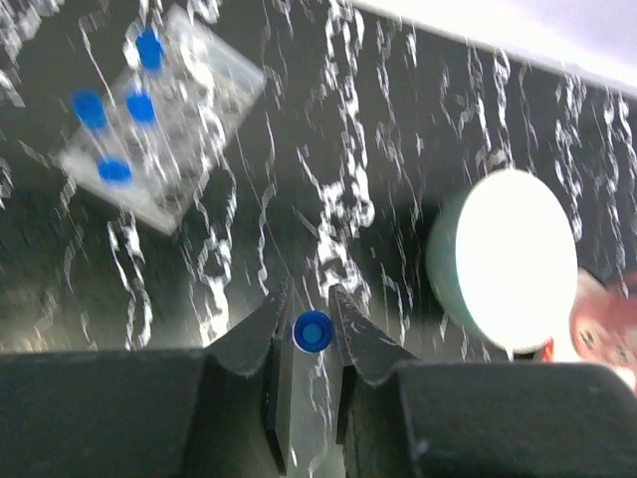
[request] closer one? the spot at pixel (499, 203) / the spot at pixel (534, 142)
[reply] spot at pixel (499, 203)
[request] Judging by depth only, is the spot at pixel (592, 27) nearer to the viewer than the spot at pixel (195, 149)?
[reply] no
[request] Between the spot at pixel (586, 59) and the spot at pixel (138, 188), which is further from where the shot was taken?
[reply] spot at pixel (586, 59)
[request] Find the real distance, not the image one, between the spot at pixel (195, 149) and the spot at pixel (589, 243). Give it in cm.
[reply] 50.3
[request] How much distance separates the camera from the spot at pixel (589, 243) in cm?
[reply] 50.6
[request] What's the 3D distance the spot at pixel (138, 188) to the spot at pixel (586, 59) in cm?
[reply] 58.9
